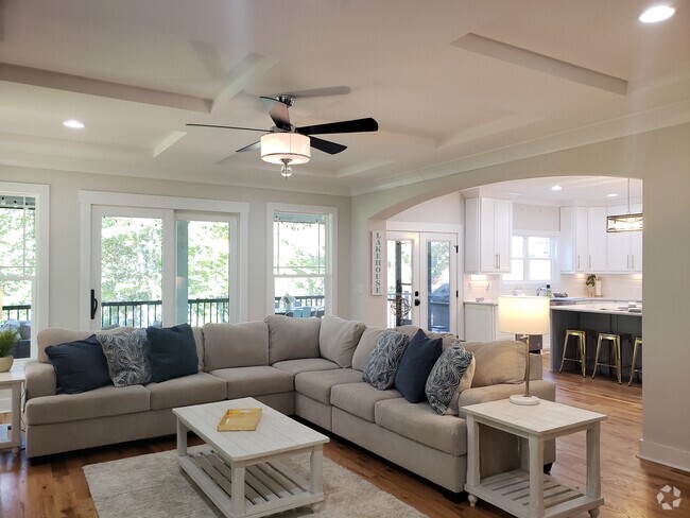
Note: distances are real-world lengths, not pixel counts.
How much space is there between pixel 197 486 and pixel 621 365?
5.69 meters

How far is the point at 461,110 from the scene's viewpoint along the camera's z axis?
427 cm

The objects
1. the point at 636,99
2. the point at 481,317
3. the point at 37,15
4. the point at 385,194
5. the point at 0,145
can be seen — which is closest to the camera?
the point at 37,15

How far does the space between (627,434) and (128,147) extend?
5443 mm

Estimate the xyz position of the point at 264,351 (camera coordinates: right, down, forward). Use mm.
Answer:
(-797, 924, 5363)

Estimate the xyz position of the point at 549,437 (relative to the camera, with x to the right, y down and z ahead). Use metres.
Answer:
(1.10, 0.97, 2.91)

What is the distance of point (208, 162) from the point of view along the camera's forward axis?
5883 mm

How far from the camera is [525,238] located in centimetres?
955

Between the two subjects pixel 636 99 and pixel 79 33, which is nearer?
pixel 79 33

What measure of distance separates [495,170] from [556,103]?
151cm

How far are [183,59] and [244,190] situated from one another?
3599 millimetres

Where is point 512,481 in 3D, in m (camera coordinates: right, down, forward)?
(1.02, 1.35, 3.28)

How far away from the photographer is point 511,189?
8555 millimetres

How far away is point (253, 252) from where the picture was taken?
22.4ft

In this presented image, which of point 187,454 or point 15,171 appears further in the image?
point 15,171

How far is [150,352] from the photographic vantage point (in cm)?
455

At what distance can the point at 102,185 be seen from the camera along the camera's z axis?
5.86m

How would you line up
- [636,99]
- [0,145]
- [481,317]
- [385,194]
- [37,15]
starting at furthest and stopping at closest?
[481,317], [385,194], [0,145], [636,99], [37,15]

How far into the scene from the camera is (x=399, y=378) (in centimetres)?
398

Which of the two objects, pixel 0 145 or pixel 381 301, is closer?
pixel 0 145

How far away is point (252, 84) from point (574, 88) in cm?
204

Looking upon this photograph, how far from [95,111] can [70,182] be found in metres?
2.01

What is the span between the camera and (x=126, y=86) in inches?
143
